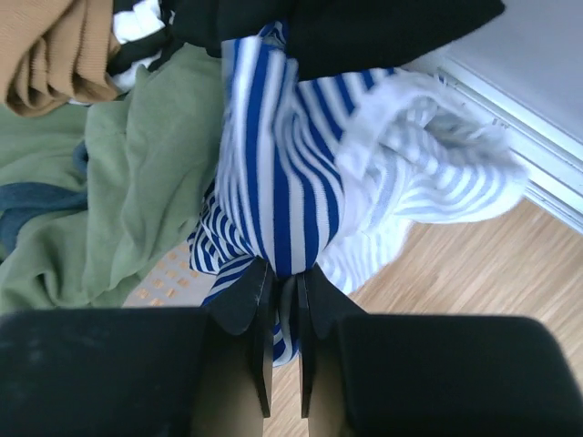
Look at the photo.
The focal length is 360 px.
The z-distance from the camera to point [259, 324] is 3 in.
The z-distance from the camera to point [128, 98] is 8 in.
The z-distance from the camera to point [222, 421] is 2 in.
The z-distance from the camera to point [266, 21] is 6 in.
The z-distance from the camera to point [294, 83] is 6 in.
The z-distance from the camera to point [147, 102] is 7 in.
